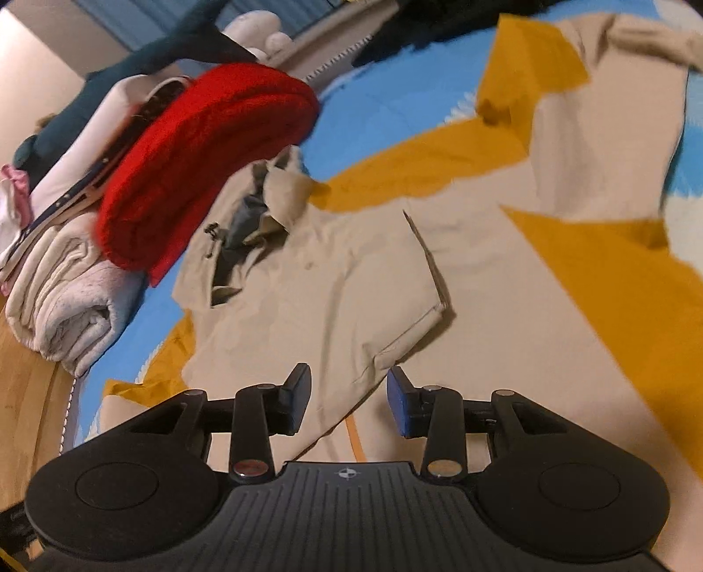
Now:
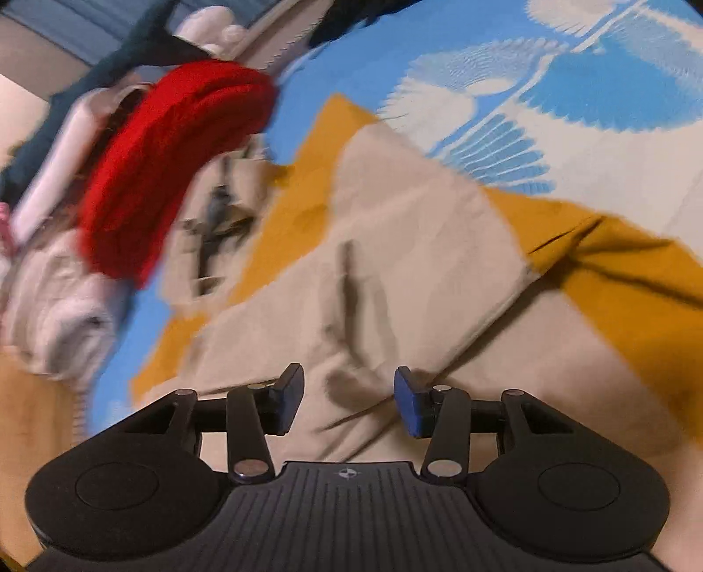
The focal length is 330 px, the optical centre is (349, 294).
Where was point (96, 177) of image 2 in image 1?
[122, 164]
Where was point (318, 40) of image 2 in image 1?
[363, 60]
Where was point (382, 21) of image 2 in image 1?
[432, 49]
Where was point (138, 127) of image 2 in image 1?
[172, 120]
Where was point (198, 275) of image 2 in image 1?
[213, 282]
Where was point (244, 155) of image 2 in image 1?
[279, 166]
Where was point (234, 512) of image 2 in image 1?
on the gripper
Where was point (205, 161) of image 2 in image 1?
[236, 166]
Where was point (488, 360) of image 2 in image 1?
hidden
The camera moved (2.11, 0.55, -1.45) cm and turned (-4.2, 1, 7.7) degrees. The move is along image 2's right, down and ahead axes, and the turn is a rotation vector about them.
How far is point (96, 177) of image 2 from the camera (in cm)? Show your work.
In image 1: (122, 164)
Lens distortion: too large to triangulate
Depth ≈ 54.9 cm
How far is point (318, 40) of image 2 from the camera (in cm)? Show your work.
In image 1: (363, 60)
Lens distortion: too large to triangulate
Depth ≈ 65.8 cm
